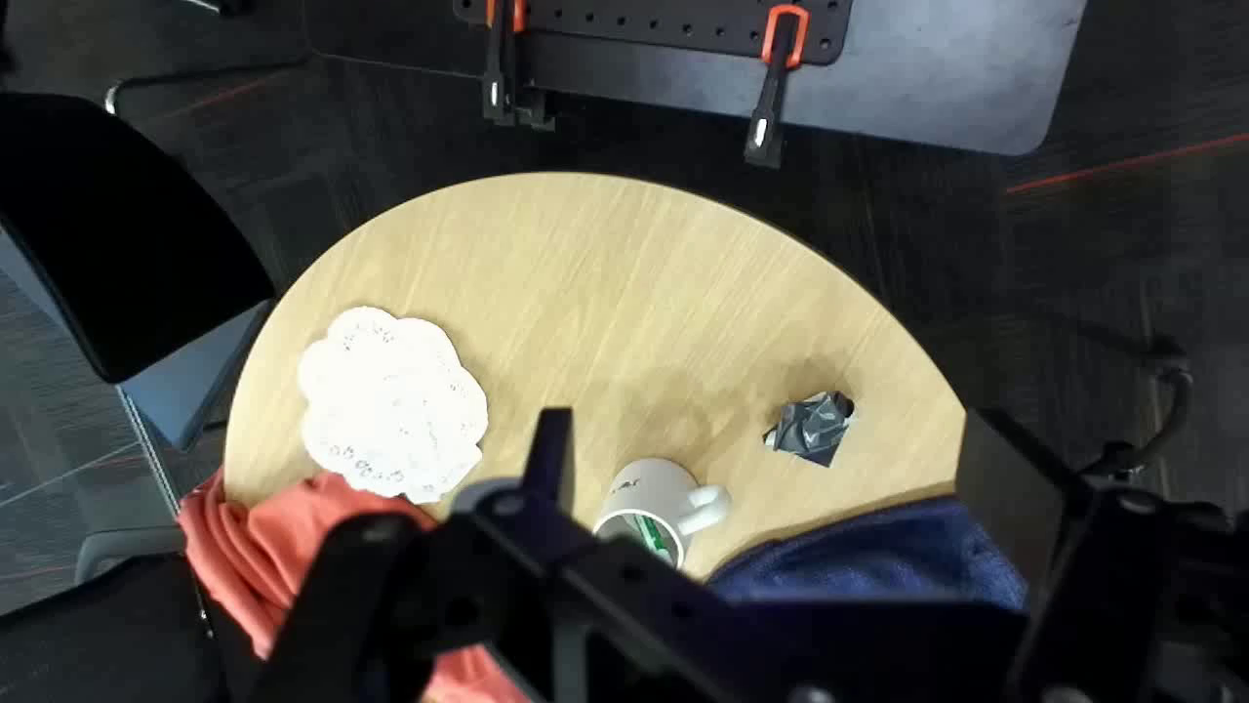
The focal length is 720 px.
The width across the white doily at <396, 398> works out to 8.9 in.
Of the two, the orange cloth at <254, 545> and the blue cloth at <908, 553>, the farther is the orange cloth.
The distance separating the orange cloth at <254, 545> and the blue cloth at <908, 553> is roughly 29.3 in.
